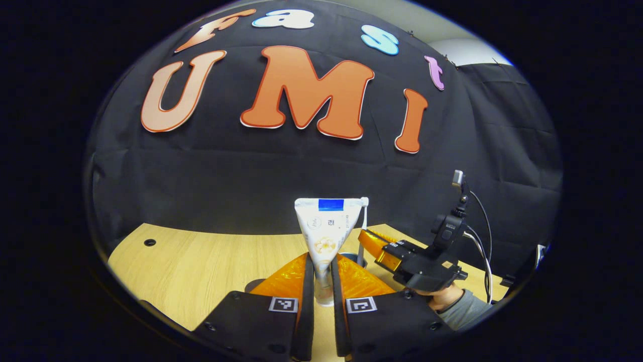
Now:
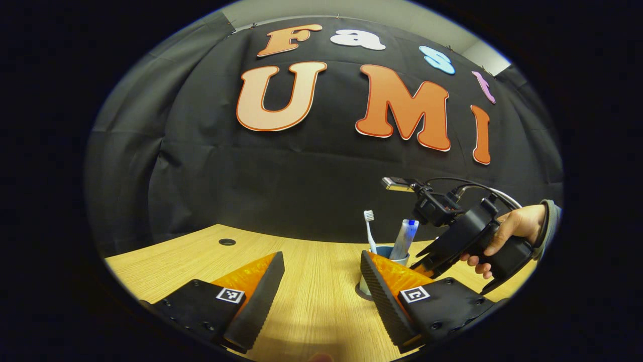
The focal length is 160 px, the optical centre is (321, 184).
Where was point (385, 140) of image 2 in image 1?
[275, 130]
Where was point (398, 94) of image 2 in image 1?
[299, 77]
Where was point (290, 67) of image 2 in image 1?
[192, 60]
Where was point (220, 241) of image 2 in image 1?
[145, 242]
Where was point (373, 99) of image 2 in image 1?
[266, 85]
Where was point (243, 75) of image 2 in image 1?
[154, 74]
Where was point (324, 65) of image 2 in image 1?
[224, 53]
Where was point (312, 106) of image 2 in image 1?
[199, 101]
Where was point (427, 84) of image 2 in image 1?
[346, 63]
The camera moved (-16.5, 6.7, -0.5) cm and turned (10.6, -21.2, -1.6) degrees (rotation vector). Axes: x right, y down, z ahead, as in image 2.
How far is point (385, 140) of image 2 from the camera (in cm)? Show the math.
In image 1: (275, 130)
Lens distortion: too large to triangulate
Estimated depth ≈ 45.8 cm
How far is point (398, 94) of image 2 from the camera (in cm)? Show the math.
In image 1: (299, 77)
Lens distortion: too large to triangulate
Estimated depth ≈ 41.7 cm
